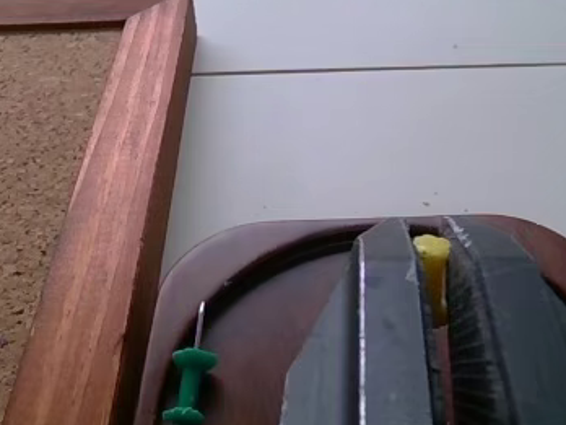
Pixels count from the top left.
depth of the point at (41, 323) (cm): 13
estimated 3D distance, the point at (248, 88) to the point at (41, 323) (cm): 10
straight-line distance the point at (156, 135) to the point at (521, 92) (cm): 11
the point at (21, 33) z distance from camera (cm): 21
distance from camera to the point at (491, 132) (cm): 18
